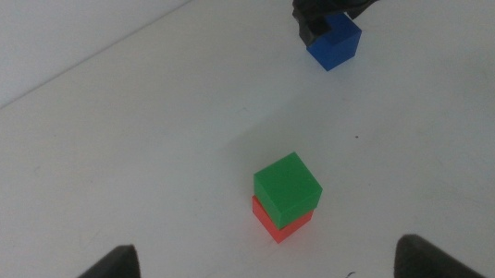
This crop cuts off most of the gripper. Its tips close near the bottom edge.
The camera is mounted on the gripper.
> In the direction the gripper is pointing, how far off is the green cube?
10.4 in from the fingertips.
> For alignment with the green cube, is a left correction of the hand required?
No.
